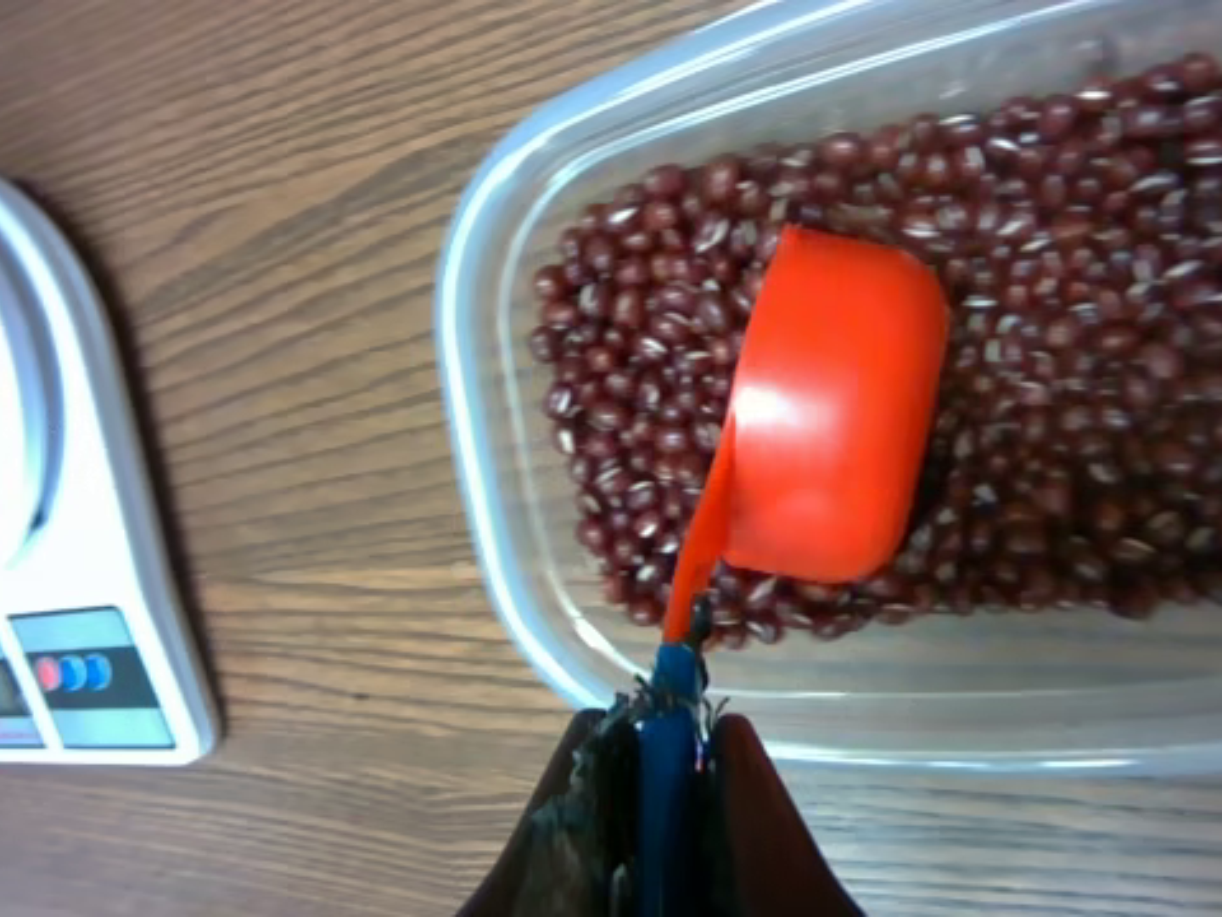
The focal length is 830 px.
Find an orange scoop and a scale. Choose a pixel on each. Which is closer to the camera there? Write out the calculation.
Orange scoop: at (810, 480), depth ≈ 13.6 cm
Scale: at (36, 627), depth ≈ 29.3 cm
Compare the depths: 13.6 < 29.3
Closer to the camera: orange scoop
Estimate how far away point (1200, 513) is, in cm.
13.9
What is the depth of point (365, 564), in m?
0.260
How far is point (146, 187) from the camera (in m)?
0.270
